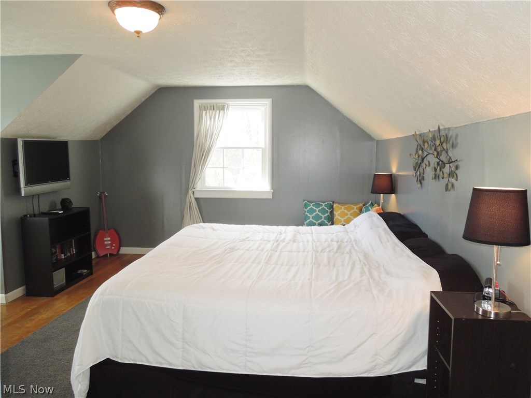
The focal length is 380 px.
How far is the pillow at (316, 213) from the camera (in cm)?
486.5
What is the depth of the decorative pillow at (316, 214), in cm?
486.5
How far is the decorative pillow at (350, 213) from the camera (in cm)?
484.6
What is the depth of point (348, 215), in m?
4.781
